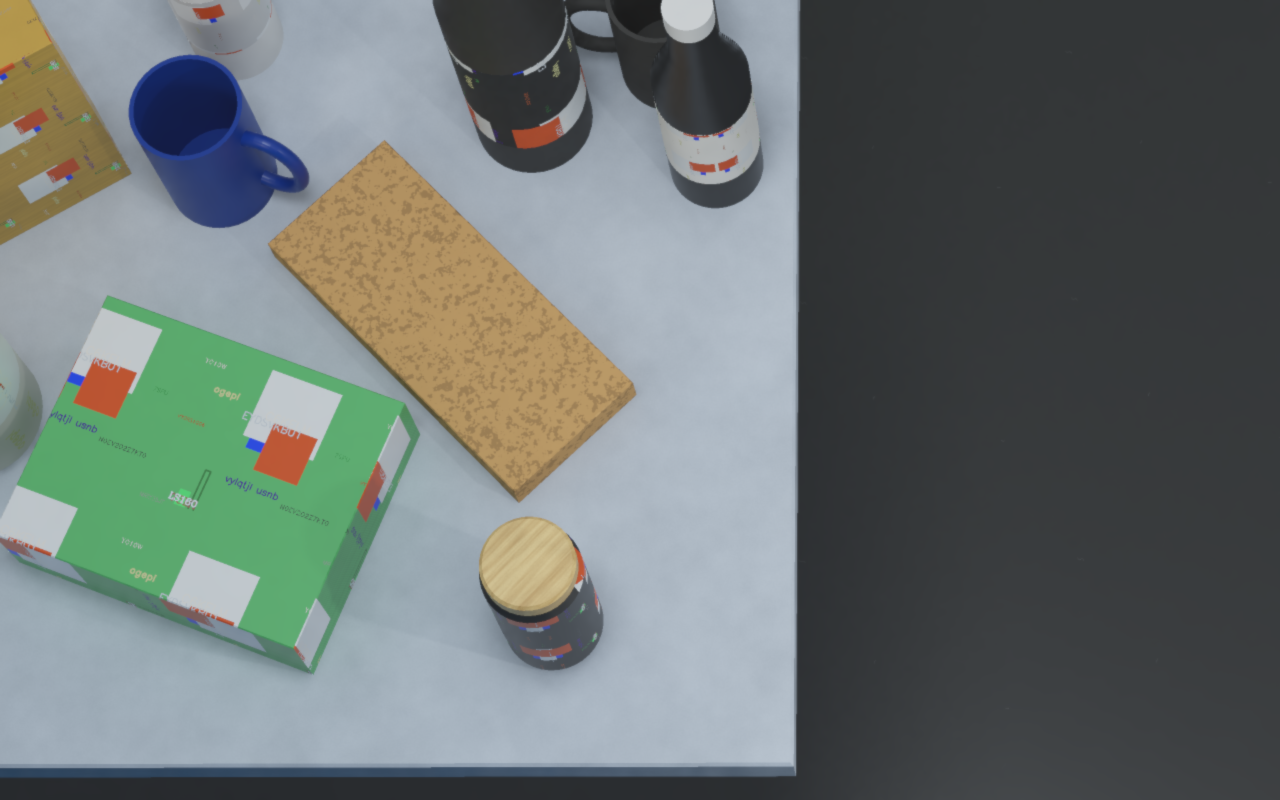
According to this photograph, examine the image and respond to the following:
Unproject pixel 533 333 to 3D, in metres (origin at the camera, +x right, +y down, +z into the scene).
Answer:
(-0.066, -0.042, 2.093)

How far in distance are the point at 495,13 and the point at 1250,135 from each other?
1.049m

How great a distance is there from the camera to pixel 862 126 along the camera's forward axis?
9.378 ft

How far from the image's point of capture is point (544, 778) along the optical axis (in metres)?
2.698

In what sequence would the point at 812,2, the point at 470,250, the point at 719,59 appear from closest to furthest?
the point at 719,59 < the point at 470,250 < the point at 812,2

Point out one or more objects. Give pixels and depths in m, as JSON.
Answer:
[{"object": "mug", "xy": [195, 121], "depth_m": 2.164}, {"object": "box", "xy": [209, 483], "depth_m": 2.041}]

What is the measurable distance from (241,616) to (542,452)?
0.211 m

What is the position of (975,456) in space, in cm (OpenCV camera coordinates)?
(27.5, 4.6, 275.2)

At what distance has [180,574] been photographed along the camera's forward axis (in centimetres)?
202.3

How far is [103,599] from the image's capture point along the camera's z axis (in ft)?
6.851

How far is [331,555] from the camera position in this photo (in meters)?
2.018

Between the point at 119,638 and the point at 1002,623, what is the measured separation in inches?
34.54

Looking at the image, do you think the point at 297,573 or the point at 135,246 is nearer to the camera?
the point at 297,573

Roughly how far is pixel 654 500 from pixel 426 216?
235 mm

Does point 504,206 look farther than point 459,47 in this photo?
Yes

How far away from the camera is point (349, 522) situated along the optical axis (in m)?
2.024

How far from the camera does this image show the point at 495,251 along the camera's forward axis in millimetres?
2114

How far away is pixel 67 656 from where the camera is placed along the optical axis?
6.818 feet
